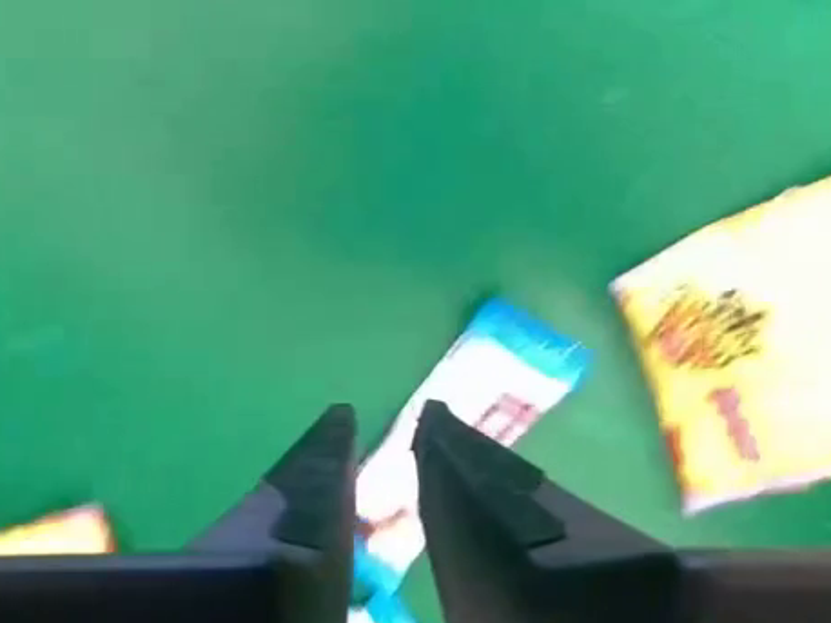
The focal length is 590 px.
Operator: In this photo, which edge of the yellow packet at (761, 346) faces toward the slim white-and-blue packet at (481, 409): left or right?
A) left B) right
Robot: A
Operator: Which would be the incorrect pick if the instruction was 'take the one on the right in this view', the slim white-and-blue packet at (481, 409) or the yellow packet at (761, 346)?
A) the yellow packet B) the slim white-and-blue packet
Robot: B
